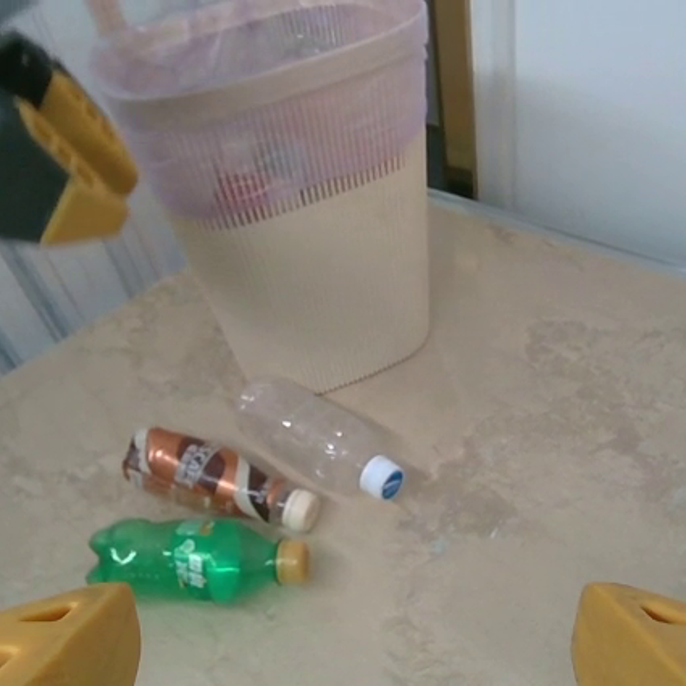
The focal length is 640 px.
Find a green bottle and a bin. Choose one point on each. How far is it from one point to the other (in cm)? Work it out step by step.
Green bottle: pixel (217, 560), depth ≈ 43.8 cm
Bin: pixel (270, 117), depth ≈ 44.6 cm
Offset across the image ≈ 31.2 cm
Depth offset = 44.6 - 43.8 = 0.8 cm
Total distance = √(offset across the image² + depth offset²) = √(31.2² + 0.8²) = 31.2 cm
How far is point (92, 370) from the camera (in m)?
0.718
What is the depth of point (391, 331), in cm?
61.6
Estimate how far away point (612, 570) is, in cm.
43.9
